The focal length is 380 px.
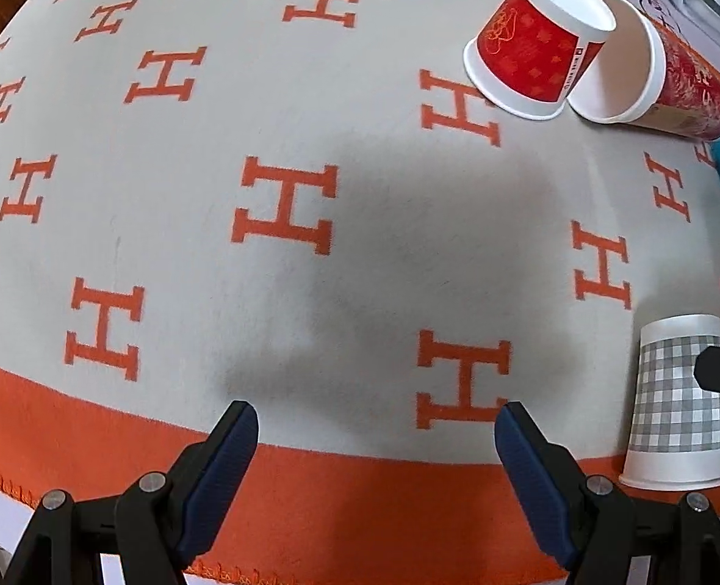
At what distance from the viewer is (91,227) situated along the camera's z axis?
0.507 feet

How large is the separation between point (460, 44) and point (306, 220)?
0.507 ft

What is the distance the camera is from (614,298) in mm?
176

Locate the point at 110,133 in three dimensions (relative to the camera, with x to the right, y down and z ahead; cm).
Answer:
(-14.1, -9.1, 16.3)

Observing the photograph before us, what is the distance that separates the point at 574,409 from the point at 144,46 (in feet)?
1.095

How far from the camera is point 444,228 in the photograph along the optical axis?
171mm

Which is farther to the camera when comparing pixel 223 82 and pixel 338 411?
pixel 223 82

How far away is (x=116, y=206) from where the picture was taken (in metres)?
0.157

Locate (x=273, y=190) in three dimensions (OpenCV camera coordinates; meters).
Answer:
(-0.040, -0.047, 0.166)

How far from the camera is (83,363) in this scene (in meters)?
0.143

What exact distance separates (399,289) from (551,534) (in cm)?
11.8

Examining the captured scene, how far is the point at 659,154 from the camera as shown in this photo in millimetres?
201

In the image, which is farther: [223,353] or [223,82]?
[223,82]

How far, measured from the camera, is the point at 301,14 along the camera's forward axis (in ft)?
0.613

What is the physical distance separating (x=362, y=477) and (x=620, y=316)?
16.3 cm

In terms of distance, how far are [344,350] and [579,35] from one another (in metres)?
0.186

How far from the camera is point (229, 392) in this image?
0.491ft

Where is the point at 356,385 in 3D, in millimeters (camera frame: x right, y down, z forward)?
(-2, 39, 155)

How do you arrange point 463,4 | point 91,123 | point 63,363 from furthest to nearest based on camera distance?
point 463,4 → point 91,123 → point 63,363

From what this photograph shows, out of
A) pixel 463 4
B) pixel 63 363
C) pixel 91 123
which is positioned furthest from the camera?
pixel 463 4

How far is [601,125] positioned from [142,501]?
0.969 feet

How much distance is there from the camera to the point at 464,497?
0.495 feet

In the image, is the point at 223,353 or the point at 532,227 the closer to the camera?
the point at 223,353
